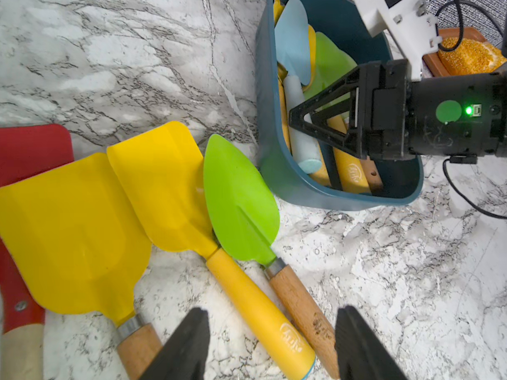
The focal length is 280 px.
Query: Test item: indicate whether the yellow scoop at (67,225) is located left or right of the gripper.
Result: I'm going with left.
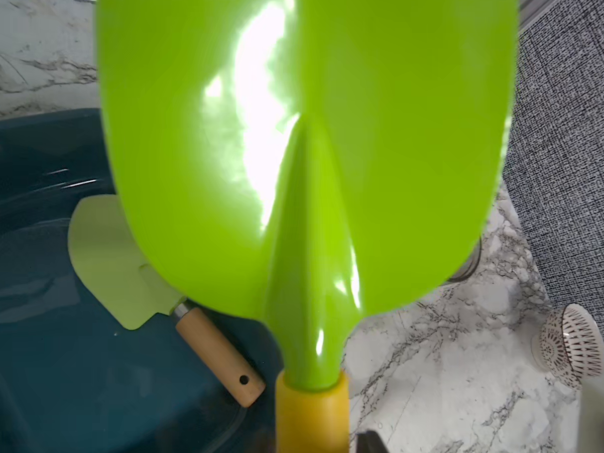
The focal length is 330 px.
Query: Test item: indicate whether the wooden handle at (227,365) is located left or right of the gripper.
Result: I'm going with left.
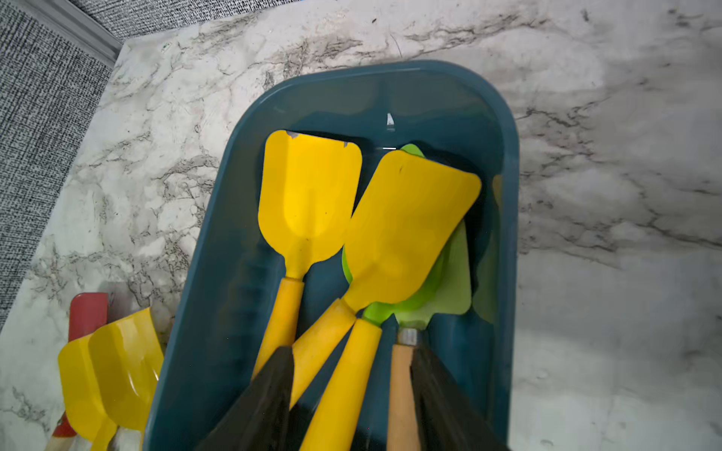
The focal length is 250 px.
Query: Test item: indicate whether the yellow handle at (329,434) is located left or right of the gripper.
Result: I'm going with left.
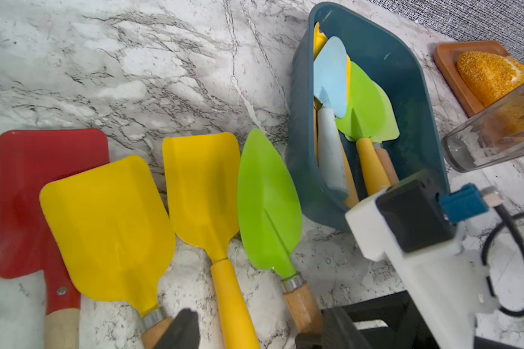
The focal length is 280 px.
Query: Test item: indicate whether the yellow shovel at (105,216) is located left or right of the gripper.
Result: I'm going with left.
